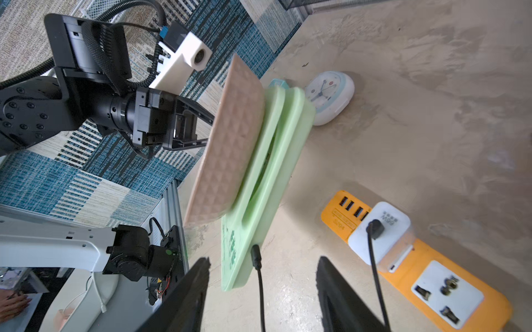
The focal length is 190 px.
Input: How far left or right of the fingertips is the orange power strip at pixel column 338, row 223? Use inches. No need to be exact. Tell me briefly.
Output: Maybe 4 inches right.
Input: Would the hand remain short of the orange power strip at pixel column 338, row 223 following a 10 inches forward move along its axis? (Y/N)
Output: N.
